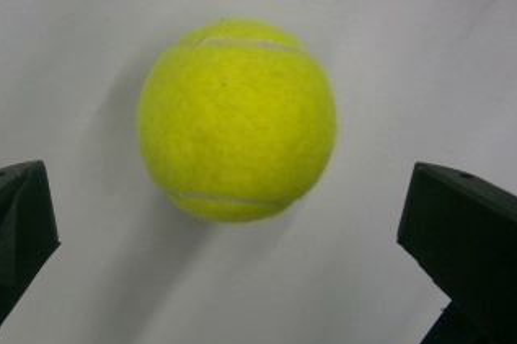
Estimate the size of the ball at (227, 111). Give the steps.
Physical size ≈ 5.9 cm
Edges: (171, 49), (302, 196)
Size in pixels = √((302 − 171)² + (196 − 49)²) = 197 px
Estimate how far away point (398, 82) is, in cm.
16.1
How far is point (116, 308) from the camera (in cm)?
16.7
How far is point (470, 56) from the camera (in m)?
0.162
